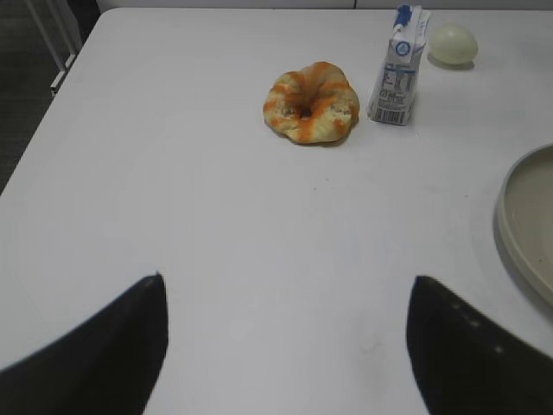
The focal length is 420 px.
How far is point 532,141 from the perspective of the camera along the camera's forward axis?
1.545ft

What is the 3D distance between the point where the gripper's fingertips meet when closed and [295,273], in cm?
23.3

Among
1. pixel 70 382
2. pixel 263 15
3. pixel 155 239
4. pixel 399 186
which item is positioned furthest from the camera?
pixel 263 15

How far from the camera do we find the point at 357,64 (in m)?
0.551

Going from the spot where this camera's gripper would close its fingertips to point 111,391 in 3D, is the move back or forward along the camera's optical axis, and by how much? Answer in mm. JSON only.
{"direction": "back", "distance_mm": 33}

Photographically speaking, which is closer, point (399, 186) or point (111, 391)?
point (111, 391)

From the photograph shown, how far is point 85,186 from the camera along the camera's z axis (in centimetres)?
39.9

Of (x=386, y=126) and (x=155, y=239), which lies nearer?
(x=155, y=239)

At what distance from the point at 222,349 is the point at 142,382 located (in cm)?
21.7

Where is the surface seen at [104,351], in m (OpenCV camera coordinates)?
(-0.034, 0.030, 0.083)

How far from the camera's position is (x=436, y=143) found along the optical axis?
0.462 metres

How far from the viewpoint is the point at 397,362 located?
0.309 metres

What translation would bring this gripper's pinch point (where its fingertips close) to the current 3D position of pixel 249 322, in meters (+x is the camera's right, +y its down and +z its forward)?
(-0.025, 0.064, 0.203)

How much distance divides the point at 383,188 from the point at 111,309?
1.151 feet

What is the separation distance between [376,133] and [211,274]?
24.1 cm

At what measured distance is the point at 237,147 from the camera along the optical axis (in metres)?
0.443

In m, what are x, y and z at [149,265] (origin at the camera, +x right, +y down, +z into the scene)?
(-0.107, 0.058, 0.349)

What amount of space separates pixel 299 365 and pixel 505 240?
0.632 feet

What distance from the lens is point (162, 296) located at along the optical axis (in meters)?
0.116

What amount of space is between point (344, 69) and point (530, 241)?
297mm

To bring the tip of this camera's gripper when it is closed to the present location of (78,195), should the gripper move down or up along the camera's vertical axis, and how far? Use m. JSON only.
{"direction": "up", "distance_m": 0.032}

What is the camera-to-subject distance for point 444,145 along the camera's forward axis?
0.460m

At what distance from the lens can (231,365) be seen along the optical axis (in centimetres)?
30.2

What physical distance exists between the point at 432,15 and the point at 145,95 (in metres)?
0.440

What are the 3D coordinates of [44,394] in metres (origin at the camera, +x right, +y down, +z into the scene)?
(-0.036, 0.030, 0.065)

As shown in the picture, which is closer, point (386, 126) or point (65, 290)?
point (65, 290)

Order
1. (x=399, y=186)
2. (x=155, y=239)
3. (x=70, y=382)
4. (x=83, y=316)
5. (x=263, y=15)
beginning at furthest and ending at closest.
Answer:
(x=263, y=15) > (x=399, y=186) > (x=155, y=239) > (x=83, y=316) > (x=70, y=382)
